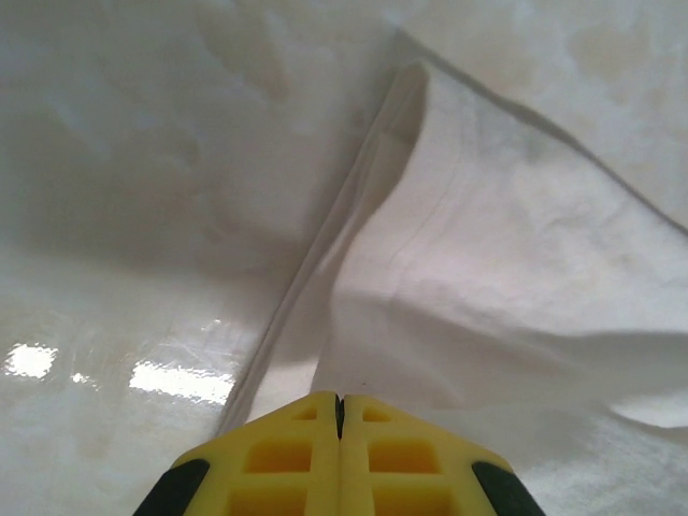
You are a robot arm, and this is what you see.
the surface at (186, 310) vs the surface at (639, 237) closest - The surface at (186, 310)
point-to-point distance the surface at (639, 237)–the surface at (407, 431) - 15.1 centimetres
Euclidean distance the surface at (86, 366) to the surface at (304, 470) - 8.0 centimetres
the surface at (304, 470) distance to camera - 7.3 centimetres
